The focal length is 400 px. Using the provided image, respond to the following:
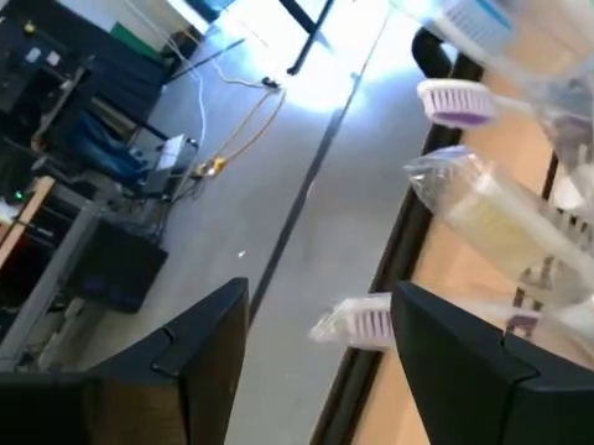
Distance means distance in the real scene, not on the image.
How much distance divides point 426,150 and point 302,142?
185.4 centimetres

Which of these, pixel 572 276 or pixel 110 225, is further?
pixel 110 225

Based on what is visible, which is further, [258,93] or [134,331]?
[258,93]

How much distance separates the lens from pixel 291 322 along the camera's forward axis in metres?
1.590

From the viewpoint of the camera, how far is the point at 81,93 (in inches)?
104.25

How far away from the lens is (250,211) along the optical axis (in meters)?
2.195

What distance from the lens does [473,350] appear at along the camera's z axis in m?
0.069

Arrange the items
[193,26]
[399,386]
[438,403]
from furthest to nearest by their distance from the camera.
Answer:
[193,26] → [399,386] → [438,403]

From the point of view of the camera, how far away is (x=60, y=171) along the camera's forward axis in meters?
3.297

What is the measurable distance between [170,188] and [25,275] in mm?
1143

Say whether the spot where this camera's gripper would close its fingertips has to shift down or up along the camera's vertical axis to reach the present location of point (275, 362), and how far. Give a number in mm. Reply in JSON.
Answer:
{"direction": "down", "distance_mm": 522}

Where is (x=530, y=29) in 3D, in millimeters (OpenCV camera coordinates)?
(90, -75, 158)

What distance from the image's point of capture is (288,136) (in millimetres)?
2305

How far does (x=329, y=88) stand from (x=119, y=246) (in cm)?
159.3

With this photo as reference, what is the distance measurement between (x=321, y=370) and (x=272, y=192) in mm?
1036

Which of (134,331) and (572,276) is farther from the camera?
(134,331)

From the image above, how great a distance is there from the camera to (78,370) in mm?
2703

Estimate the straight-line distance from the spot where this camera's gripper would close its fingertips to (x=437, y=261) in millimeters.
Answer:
230

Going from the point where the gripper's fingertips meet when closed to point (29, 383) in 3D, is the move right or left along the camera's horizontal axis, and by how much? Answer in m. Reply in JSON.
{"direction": "left", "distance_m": 0.030}

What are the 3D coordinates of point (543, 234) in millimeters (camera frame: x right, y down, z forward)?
(61, 3, 102)

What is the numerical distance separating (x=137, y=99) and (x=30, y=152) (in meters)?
1.573

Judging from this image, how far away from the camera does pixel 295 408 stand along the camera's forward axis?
4.513ft

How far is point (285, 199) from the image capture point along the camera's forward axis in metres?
2.025

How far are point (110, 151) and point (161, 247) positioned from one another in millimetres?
1232

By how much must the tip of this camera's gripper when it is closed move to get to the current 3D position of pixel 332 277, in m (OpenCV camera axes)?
(0.129, 0.194, 1.451)

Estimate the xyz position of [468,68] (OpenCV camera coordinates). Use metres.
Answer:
(0.158, -0.142, 0.376)

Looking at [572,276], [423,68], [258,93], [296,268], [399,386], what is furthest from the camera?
[258,93]
